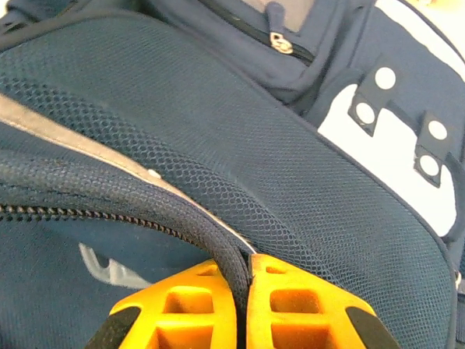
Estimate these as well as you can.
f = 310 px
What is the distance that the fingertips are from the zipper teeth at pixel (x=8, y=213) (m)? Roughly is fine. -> 0.06
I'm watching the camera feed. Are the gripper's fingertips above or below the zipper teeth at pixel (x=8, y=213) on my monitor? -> below
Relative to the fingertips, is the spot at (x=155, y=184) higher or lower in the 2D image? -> higher
